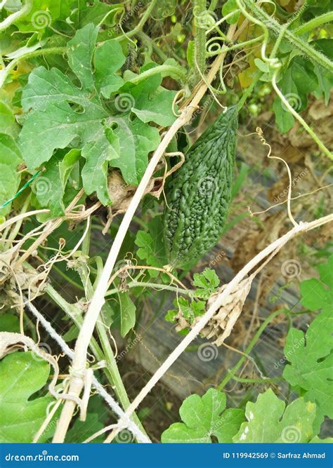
[INFO] distance camera to the green leaf @ (93, 115): 69.1 centimetres
[INFO] distance camera to the bitter gourd @ (201, 193): 71.3 centimetres
[INFO] point (149, 335) range from camera: 100.2 centimetres
[INFO] real distance the green leaf @ (93, 115) to the bitter gourd @ (201, 193): 11.5 centimetres
[INFO] point (28, 358) depth from viewpoint: 66.9 centimetres
[INFO] point (303, 185) distance to camera: 103.2 centimetres
